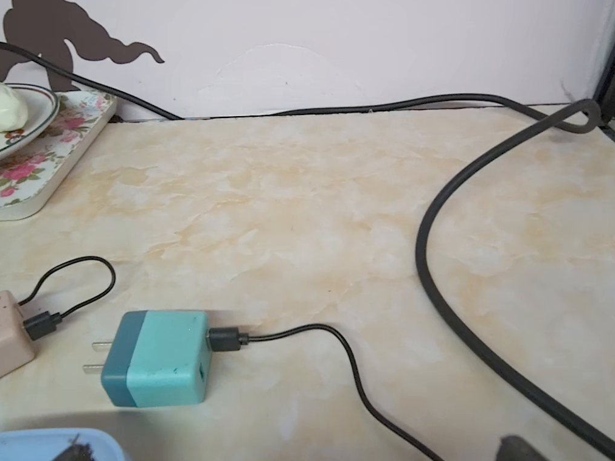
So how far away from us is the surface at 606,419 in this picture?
Roughly 19.8 centimeters

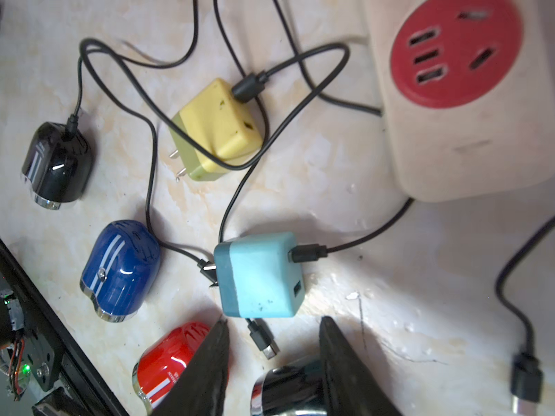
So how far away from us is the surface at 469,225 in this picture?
Roughly 10.9 centimeters

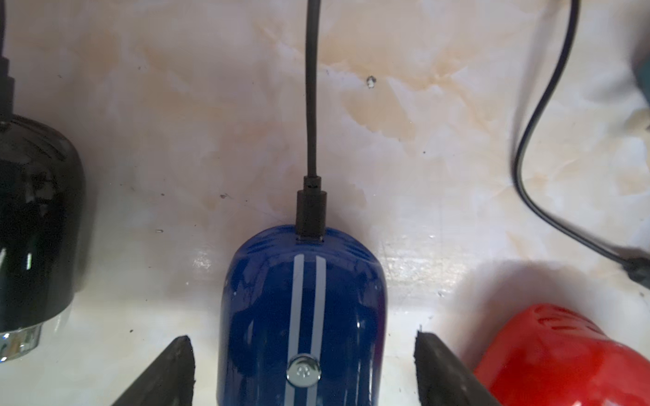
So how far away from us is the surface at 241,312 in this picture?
Roughly 9.4 centimeters

